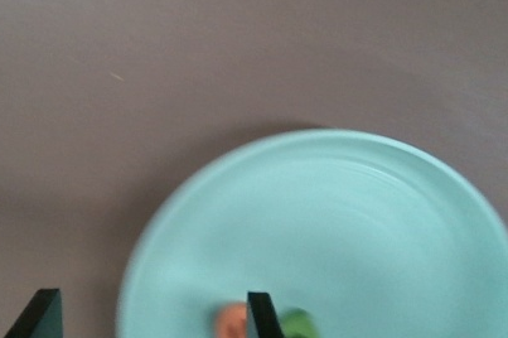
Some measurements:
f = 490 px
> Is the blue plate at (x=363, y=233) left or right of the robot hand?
Right
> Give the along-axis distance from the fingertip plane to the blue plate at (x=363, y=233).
85 mm
